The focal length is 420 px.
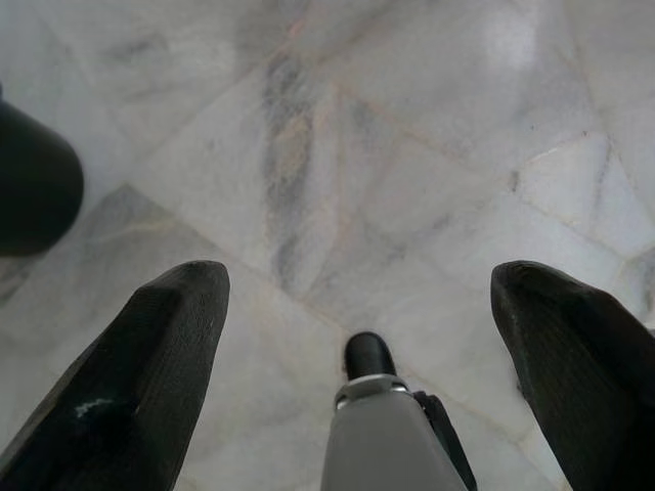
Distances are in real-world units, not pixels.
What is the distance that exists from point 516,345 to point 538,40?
2.389 ft

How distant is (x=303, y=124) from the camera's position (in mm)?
666

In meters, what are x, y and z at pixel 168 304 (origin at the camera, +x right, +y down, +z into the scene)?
(-0.028, 0.009, 0.071)

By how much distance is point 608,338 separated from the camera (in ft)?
0.212

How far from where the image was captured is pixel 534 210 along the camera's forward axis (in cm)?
63.0

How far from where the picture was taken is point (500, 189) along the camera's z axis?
635mm

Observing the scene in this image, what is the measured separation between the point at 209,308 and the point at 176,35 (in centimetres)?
76.3

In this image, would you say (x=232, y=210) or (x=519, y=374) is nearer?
(x=519, y=374)

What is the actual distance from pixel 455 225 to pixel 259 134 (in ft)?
1.122

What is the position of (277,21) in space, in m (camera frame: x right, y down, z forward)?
(-0.089, -0.380, 0.686)

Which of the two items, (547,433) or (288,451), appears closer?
(547,433)

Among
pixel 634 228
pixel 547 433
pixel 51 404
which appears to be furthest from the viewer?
pixel 634 228

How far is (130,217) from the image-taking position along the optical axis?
0.684 m

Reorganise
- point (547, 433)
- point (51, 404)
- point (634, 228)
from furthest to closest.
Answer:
point (634, 228), point (547, 433), point (51, 404)

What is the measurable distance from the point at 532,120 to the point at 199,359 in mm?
693

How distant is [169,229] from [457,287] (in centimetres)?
46.4

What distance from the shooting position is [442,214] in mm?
637

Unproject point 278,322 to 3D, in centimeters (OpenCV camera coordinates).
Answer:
(-8.1, 11.2, 64.5)

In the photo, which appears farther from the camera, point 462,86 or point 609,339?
point 462,86

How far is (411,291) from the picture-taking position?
2.076 ft

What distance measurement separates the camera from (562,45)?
65.5cm

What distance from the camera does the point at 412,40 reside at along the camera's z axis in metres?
0.666

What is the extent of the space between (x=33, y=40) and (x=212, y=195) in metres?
0.482
